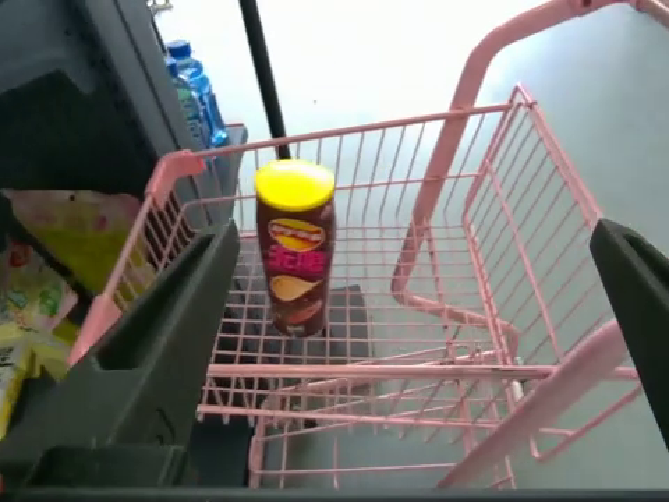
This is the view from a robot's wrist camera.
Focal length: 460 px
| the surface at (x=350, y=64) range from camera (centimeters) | 201 |
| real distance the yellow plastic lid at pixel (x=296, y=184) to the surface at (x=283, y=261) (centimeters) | 7 |
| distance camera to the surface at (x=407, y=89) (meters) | 1.84 |
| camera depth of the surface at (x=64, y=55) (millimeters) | 401 |
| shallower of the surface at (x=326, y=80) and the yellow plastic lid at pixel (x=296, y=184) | yellow plastic lid at pixel (x=296, y=184) |
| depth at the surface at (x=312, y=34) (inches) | 87 |
